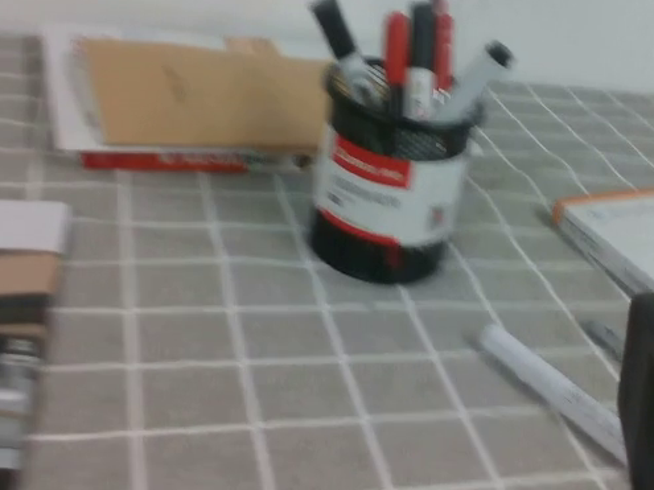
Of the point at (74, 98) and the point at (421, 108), the point at (74, 98) is lower.
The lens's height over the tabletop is 10.1 in.
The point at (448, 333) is 0.0 in above the tabletop.
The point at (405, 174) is 2.7 in above the tabletop.
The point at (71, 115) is 0.8 in above the tabletop.
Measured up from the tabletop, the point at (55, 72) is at 0.8 in.
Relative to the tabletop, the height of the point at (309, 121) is 1.1 in.
